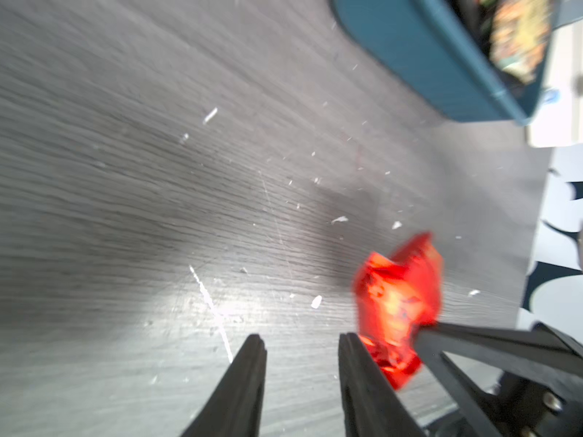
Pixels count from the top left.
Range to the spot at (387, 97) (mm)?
202
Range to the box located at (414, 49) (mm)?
156
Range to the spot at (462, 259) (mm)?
326
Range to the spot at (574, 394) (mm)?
109
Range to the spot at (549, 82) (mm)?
355
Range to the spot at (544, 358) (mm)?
115
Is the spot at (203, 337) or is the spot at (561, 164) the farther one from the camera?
spot at (561, 164)
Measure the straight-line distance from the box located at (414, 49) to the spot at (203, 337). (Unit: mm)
211
